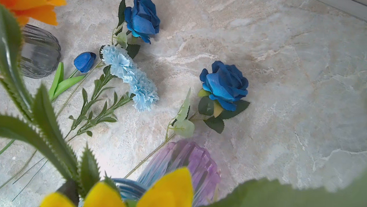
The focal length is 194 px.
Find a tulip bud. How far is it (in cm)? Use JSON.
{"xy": [85, 61], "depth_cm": 40.0}
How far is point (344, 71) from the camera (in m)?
0.288
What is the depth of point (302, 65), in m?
0.306
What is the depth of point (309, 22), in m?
0.315
